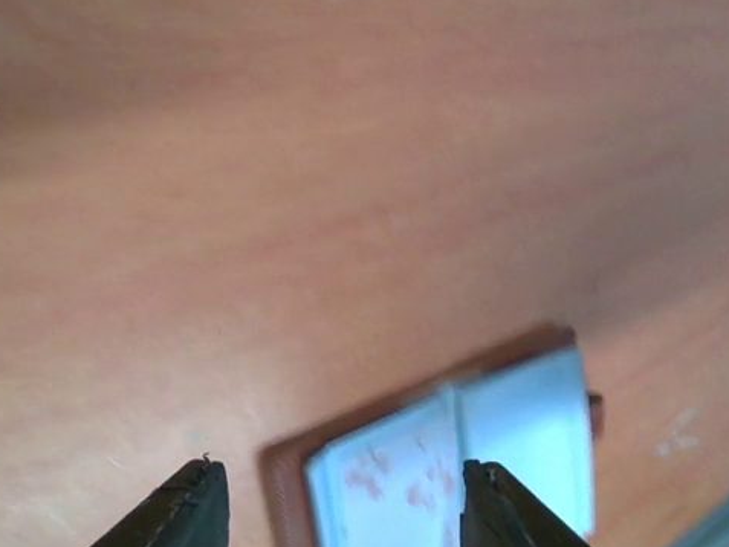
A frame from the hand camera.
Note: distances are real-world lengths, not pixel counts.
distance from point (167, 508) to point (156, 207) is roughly 11.4 cm
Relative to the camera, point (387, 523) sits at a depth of 22.7 cm.
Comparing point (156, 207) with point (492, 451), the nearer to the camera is point (156, 207).
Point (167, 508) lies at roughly 7.4 cm from the camera.
